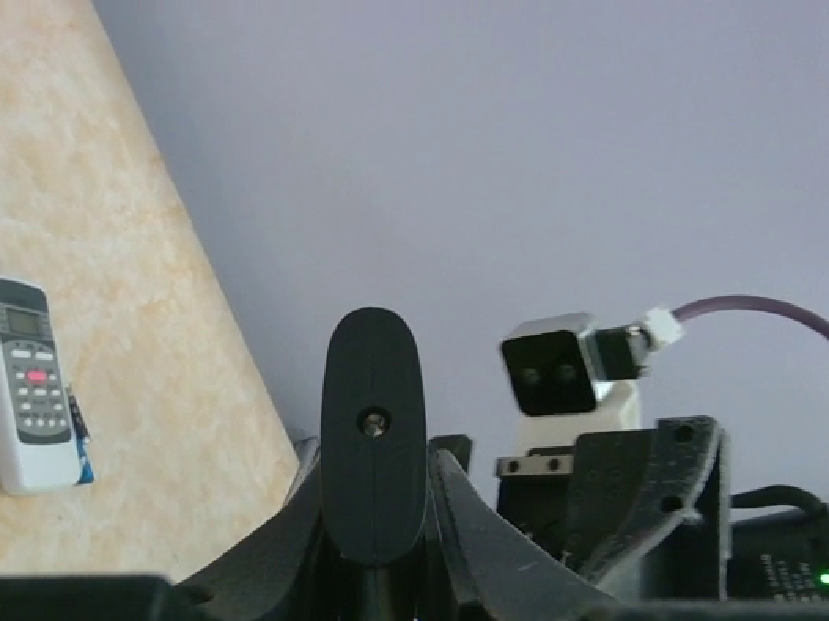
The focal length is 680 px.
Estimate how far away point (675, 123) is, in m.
0.671
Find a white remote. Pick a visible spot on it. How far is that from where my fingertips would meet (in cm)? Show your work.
Where the fingertips would meet: at (388, 465), depth ≈ 14.9 cm
White remote: at (22, 381), depth ≈ 40.0 cm
Ahead = object depth − fingertip depth = 40.0 − 14.9 = 25.1 cm
Right of the fingertips ≈ -21.7 cm
Down from the fingertips ≈ -1.7 cm
Straight-line distance = √(ahead² + right² + down²) = √(25.1² + (-21.7)² + (-1.7)²) = 33.2 cm
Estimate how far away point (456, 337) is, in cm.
79.0
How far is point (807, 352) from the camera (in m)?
0.749
